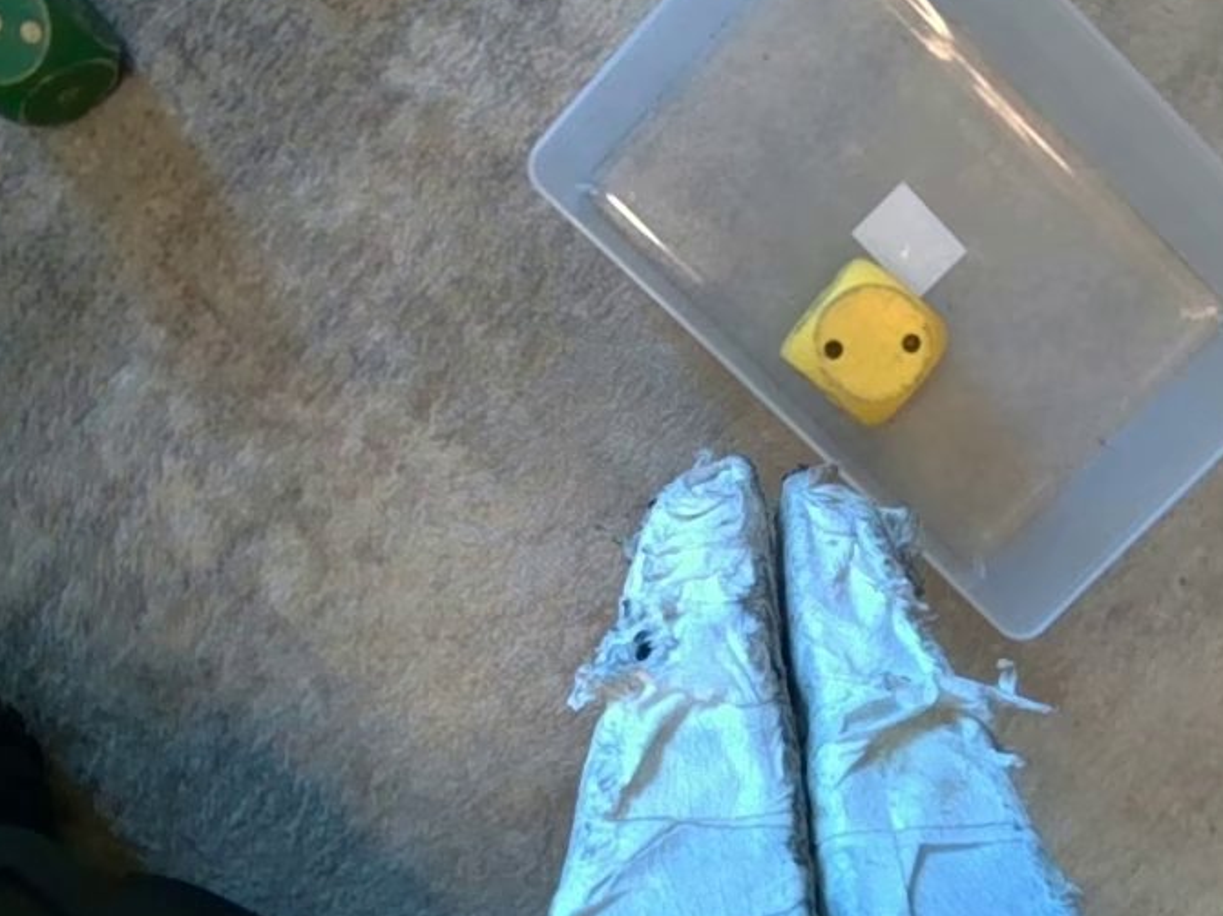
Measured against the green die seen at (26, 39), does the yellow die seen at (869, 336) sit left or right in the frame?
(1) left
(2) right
2
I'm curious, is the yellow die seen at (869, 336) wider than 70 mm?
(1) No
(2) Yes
1
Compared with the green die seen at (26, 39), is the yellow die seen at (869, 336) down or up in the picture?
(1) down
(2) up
1
